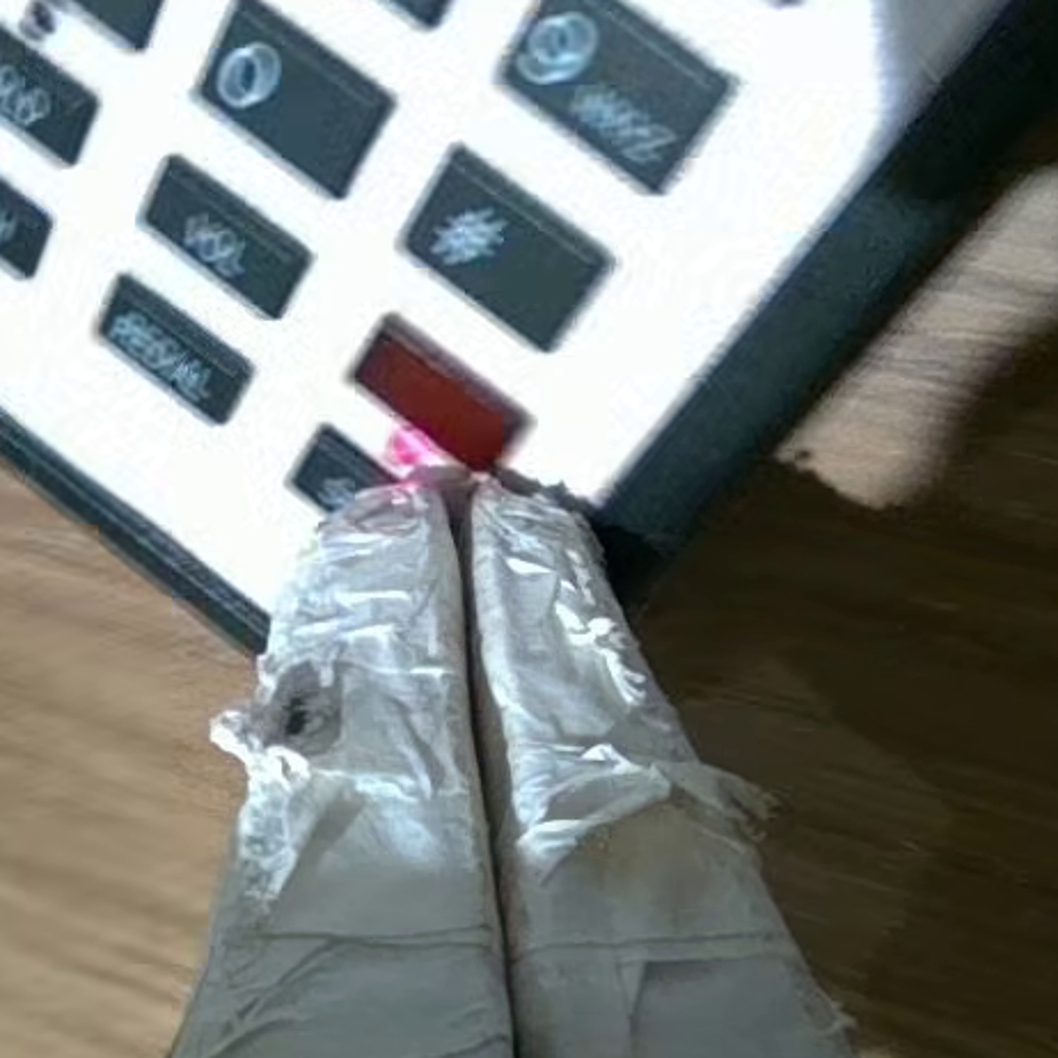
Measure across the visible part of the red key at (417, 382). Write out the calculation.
Actual size ~ 1.4 cm
Endpoints: (370, 347), (505, 448)
Size in the image = sqrt((505 - 370)**2 + (448 - 347)**2) = 169 px
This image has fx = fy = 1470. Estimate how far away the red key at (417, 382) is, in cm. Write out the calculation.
Distance = focal length * actual size / size in the image = 1470 * 1.4 / 169 = 12.2 cm
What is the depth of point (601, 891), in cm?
9.1
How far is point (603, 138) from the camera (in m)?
0.103
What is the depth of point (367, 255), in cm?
11.6
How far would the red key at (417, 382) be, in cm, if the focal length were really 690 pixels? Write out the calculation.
Distance = focal length * actual size / size in the image = 690 * 1.4 / 169 = 5.7 cm
